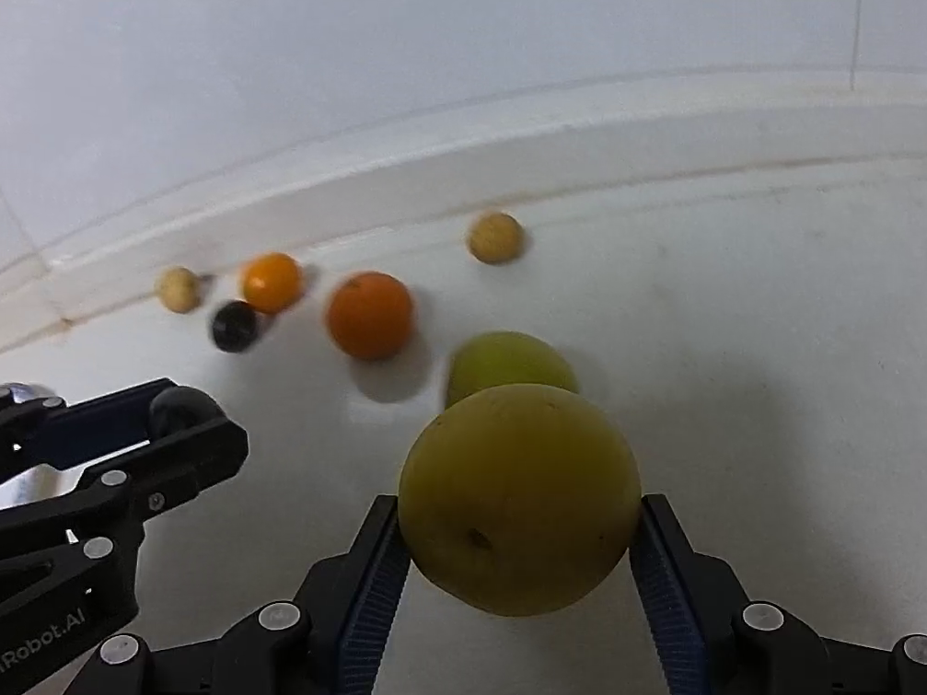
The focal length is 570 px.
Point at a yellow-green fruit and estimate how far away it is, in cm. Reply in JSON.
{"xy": [518, 492], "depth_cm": 9.6}
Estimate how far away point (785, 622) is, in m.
0.072
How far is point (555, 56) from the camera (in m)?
0.278
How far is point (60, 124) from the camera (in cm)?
24.6
